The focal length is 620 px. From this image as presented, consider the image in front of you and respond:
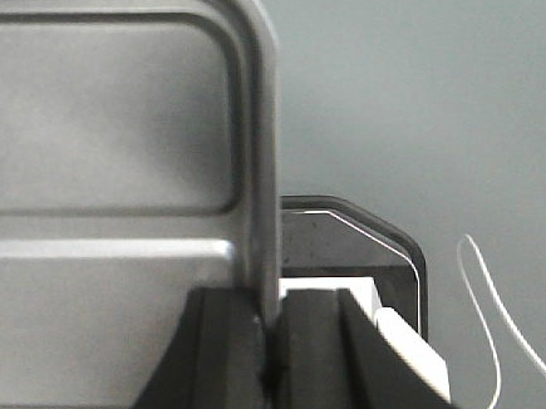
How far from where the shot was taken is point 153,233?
12.6cm

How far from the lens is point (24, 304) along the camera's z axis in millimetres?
132

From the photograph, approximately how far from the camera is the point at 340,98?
0.886 metres

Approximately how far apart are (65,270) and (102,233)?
0.011 meters

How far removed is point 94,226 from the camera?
12.7 cm

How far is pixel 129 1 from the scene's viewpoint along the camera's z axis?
0.104 meters

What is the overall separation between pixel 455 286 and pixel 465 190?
0.552 feet

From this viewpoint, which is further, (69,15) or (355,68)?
(355,68)

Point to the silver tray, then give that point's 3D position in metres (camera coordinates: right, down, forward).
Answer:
(50, 108), at (-0.042, -0.018, 0.114)

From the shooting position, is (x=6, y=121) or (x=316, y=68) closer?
(x=6, y=121)

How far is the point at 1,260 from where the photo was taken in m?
0.129

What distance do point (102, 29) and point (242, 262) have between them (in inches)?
2.38

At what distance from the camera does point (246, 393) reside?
0.253 ft

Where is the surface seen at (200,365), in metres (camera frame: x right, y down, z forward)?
(-0.009, 0.021, 0.080)

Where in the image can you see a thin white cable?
[498,370]

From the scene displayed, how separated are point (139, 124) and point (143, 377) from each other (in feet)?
0.210

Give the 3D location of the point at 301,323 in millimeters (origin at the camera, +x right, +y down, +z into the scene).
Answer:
(5, 19, 102)

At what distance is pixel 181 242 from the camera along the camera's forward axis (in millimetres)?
126

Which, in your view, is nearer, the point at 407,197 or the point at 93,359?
the point at 93,359
